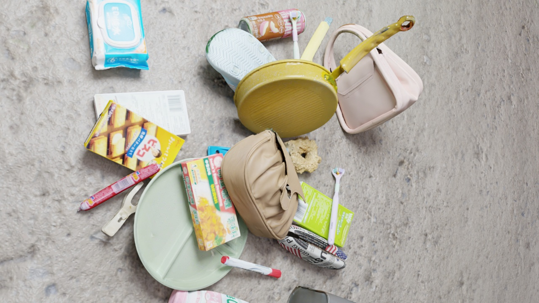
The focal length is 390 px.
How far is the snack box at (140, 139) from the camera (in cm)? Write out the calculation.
Opposite edges: (96, 122), (172, 163)
Physical size ~ 14.6 cm
Size in the image = sqrt((172 - 96)**2 + (163 - 122)**2) = 86 px
Depth = focal length * physical size / size in the image = 390 * 14.6 / 86 = 66.2 cm
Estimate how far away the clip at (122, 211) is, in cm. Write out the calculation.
Opposite edges: (143, 183), (105, 234)
Physical size ~ 10.9 cm
Size in the image = sqrt((143 - 105)**2 + (234 - 183)**2) = 64 px
Depth = focal length * physical size / size in the image = 390 * 10.9 / 64 = 66.4 cm
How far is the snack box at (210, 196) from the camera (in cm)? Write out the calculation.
Opposite edges: (200, 158), (220, 245)
Physical size ~ 15.6 cm
Size in the image = sqrt((220 - 200)**2 + (245 - 158)**2) = 89 px
Depth = focal length * physical size / size in the image = 390 * 15.6 / 89 = 68.4 cm
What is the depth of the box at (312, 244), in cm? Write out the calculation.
Opposite edges: (285, 237), (345, 267)
Physical size ~ 13.9 cm
Size in the image = sqrt((345 - 285)**2 + (267 - 237)**2) = 67 px
Depth = focal length * physical size / size in the image = 390 * 13.9 / 67 = 80.9 cm
